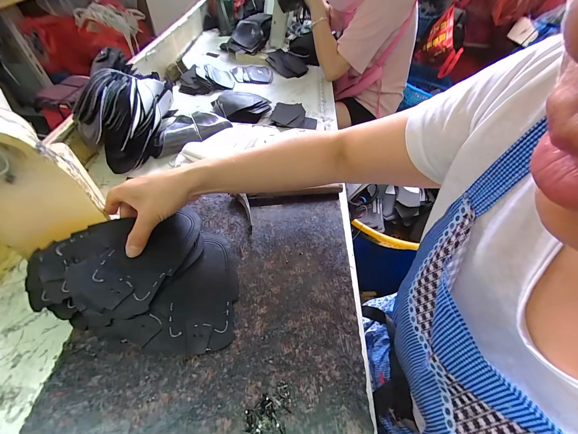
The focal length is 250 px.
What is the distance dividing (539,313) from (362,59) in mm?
907

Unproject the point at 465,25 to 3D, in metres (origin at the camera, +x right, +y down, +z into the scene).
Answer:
(1.136, -1.229, 1.596)

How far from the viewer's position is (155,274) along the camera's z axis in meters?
0.315

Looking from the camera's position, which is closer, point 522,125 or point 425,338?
point 522,125

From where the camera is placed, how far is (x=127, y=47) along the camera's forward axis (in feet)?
5.770

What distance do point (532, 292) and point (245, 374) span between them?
27.8 cm

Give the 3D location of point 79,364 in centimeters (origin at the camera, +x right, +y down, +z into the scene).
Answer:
(-23.8, 16.7, 28.2)

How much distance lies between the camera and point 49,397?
0.860 feet

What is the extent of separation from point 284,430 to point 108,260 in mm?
280

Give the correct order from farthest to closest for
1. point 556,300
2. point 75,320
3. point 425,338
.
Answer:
1. point 75,320
2. point 425,338
3. point 556,300

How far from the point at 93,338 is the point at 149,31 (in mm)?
2304

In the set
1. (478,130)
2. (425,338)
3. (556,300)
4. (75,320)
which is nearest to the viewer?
(556,300)

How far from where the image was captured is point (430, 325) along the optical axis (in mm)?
240

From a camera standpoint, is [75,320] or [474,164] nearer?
[474,164]

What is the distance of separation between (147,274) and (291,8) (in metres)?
0.988

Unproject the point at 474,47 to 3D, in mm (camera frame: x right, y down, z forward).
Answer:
(1239, -1131, 1657)

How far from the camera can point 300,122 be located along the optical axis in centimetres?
68.1

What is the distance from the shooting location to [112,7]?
5.771 feet

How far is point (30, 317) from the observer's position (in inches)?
12.92

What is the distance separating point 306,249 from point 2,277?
1.458 feet

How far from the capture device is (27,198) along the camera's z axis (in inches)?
11.87

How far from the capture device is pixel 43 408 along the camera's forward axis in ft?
0.841

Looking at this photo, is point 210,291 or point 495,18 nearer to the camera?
point 210,291
